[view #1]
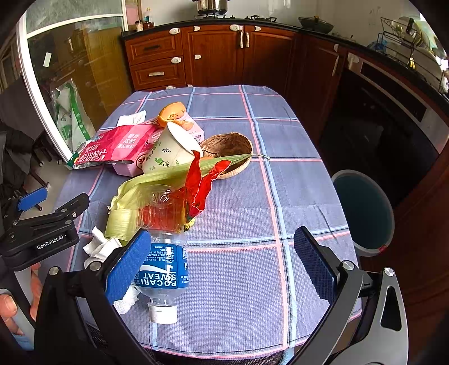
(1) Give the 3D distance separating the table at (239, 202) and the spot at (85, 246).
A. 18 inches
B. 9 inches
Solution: B.
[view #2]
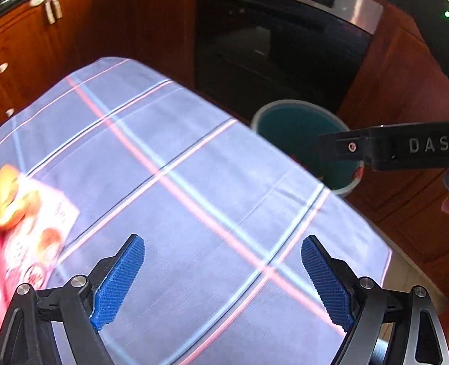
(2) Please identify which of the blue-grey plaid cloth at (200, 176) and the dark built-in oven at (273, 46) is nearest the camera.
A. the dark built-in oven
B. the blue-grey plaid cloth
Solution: B.
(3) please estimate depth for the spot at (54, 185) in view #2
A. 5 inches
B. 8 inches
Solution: B.
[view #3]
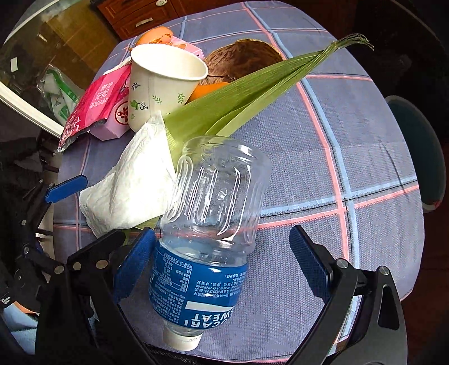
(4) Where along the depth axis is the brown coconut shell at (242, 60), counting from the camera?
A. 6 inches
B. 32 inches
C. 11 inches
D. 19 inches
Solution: A.
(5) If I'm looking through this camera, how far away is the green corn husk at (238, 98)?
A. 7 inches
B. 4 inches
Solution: B.
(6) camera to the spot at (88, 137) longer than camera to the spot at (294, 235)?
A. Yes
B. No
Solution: A.
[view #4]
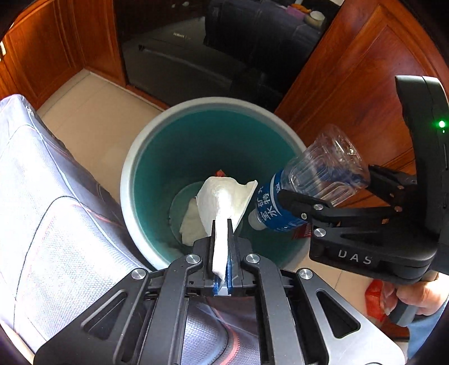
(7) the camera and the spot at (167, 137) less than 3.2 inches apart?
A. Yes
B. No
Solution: B.
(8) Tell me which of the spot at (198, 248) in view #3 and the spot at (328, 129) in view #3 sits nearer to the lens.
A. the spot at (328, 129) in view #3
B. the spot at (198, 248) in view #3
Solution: B.
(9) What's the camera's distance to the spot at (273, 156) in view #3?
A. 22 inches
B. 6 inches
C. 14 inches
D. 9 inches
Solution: B.
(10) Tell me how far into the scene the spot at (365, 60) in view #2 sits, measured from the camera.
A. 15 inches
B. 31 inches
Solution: A.
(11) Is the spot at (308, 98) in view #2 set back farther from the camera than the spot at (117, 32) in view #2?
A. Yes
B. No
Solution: B.
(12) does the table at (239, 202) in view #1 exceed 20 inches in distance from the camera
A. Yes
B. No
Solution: B.
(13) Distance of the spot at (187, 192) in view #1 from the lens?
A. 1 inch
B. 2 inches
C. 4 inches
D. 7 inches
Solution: D.
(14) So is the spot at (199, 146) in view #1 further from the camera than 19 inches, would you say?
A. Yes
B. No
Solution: B.
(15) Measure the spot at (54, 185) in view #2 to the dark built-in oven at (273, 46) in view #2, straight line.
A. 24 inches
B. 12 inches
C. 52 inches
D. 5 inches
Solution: A.
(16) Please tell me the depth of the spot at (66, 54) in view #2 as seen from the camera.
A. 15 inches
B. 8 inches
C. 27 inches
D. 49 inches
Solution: C.
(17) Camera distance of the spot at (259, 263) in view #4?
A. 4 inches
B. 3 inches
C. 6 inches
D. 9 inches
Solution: B.
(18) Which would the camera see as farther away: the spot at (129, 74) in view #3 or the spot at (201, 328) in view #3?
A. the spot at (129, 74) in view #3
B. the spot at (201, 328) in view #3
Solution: A.
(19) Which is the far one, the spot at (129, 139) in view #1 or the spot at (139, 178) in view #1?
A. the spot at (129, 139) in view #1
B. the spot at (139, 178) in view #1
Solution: A.
